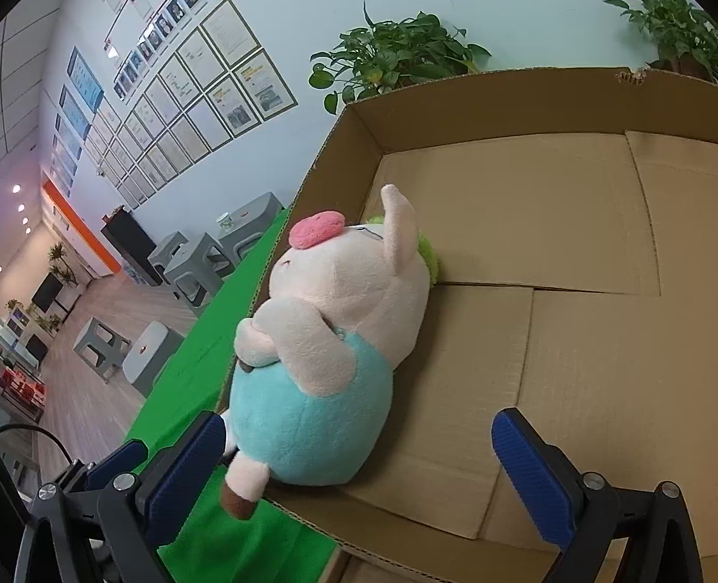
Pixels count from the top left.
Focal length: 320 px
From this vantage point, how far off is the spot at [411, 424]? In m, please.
0.173m
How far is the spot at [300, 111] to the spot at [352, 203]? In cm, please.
118.7cm
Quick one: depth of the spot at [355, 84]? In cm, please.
79.6cm
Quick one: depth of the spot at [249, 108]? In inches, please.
49.9in
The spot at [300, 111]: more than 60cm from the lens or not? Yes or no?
Yes
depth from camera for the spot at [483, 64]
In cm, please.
77.2cm
